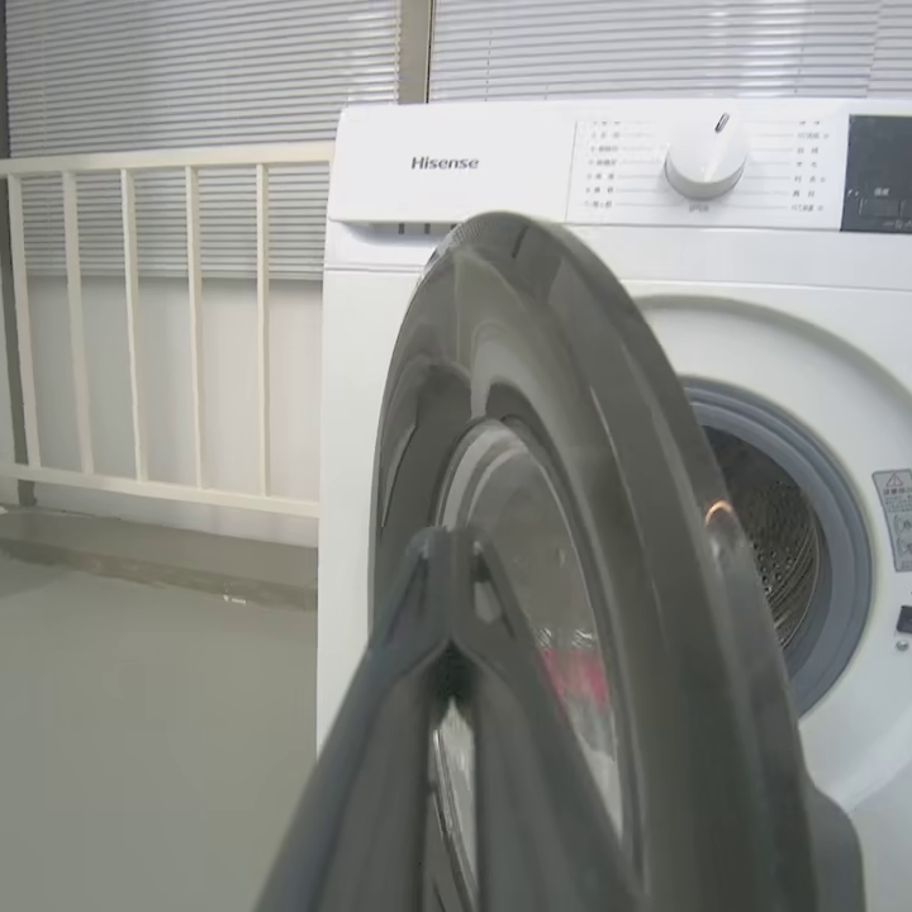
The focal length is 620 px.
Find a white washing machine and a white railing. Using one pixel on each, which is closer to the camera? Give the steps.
White washing machine: pixel (880, 255), depth ≈ 42.2 cm
White railing: pixel (294, 153), depth ≈ 131.6 cm
Compare the depths: 42.2 < 131.6
Closer to the camera: white washing machine
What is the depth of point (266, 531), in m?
1.728
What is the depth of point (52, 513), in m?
1.944
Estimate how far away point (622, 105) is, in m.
0.454
